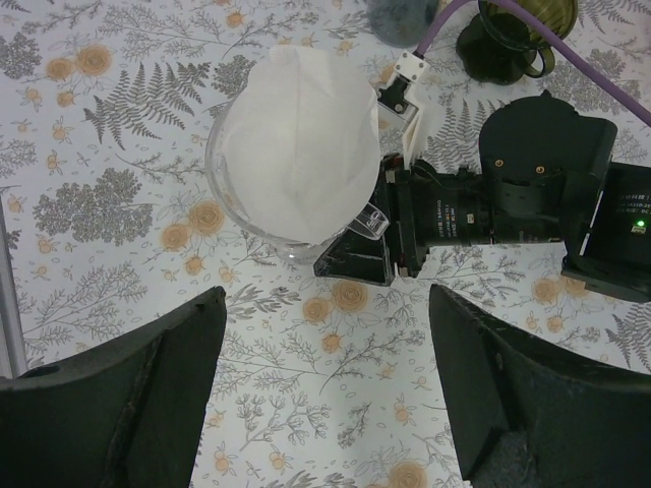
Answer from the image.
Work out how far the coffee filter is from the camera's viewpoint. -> That's 9.0 in.
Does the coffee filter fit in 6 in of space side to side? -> Yes
